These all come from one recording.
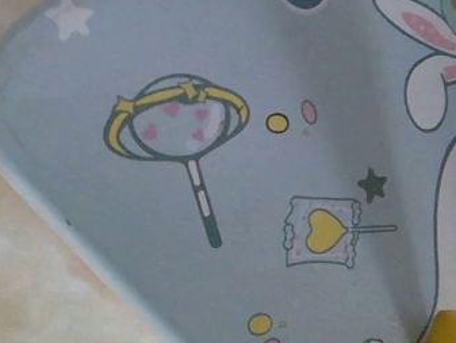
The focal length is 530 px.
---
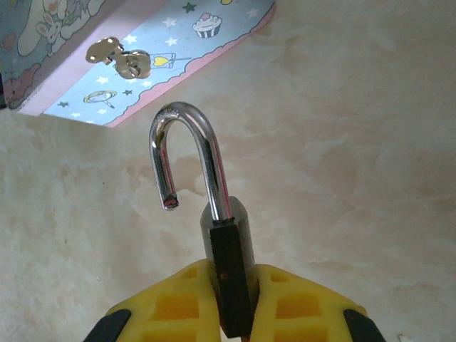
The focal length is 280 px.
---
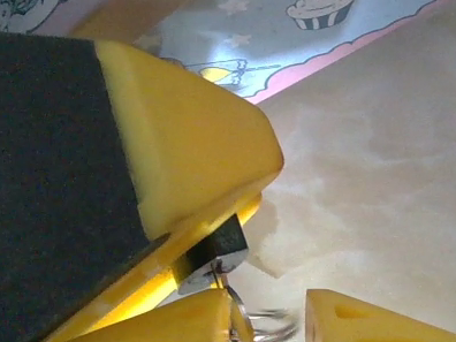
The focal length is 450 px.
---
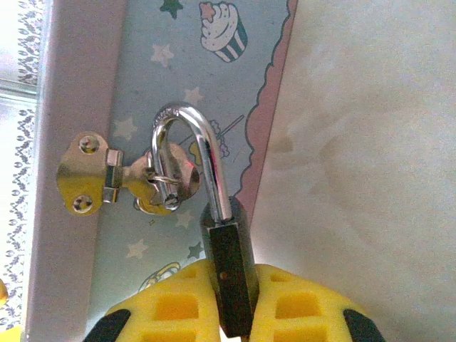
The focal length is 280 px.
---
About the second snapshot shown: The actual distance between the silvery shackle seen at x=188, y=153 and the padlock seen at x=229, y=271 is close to 5 in.
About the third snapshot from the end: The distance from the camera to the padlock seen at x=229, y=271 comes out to 3 in.
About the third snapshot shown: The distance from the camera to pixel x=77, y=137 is 3 in.
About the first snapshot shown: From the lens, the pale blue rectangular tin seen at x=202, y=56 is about 3 in away.
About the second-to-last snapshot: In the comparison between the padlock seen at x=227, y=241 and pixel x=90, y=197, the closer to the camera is pixel x=90, y=197.
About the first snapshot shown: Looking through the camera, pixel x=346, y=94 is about 4 in away.
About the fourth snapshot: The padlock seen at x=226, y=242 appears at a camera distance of 3 in.
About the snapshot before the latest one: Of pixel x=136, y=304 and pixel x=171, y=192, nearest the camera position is pixel x=171, y=192.
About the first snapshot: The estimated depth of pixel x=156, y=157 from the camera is 3 in.
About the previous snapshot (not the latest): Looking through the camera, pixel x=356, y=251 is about 6 in away.
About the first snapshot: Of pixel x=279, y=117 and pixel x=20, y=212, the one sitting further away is pixel x=20, y=212.
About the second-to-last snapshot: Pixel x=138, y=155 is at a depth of 3 in.
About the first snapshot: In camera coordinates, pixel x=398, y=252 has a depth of 4 in.
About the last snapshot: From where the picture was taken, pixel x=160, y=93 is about 3 in away.
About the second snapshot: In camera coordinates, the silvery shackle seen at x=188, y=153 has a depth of 8 in.
